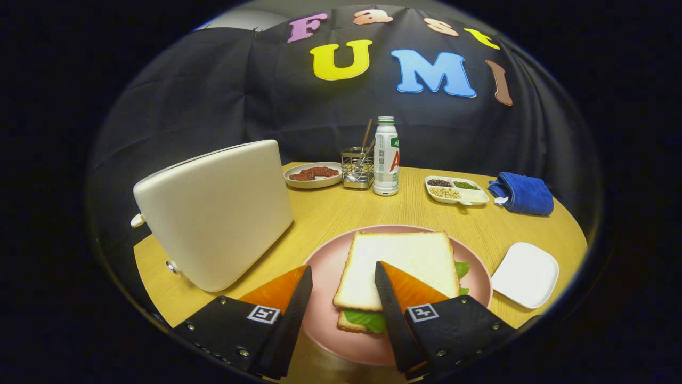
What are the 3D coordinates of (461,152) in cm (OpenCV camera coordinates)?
(47.7, -22.0, 58.8)

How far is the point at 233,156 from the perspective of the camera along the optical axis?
0.502 feet

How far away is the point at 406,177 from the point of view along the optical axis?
0.49 m

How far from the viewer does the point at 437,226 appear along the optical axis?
0.843ft

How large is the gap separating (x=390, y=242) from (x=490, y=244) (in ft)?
0.59

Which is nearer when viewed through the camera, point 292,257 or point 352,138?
point 292,257

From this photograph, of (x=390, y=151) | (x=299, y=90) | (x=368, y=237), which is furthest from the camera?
(x=299, y=90)

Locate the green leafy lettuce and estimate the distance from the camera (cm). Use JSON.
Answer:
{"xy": [367, 319], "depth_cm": 10.7}

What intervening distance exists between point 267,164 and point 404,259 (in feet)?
0.68

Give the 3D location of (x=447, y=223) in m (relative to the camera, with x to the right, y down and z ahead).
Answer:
(0.174, 0.047, 0.261)

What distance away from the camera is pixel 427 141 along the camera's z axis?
0.62 metres

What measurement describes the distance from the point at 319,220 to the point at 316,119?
61.5 centimetres

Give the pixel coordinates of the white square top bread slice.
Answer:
(400,266)

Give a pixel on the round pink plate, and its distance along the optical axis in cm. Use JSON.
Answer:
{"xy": [325, 266], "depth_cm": 18.5}

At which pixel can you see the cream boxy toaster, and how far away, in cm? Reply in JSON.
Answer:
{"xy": [213, 213], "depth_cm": 13.6}

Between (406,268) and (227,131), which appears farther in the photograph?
(227,131)

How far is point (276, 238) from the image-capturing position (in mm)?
242

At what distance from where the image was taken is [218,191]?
0.460 ft

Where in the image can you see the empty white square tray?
(525, 274)

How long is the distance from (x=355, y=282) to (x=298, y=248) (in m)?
0.12

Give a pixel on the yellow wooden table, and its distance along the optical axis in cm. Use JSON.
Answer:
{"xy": [330, 213], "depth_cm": 32.3}

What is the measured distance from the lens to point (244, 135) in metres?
0.83

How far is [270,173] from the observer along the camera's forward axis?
217mm
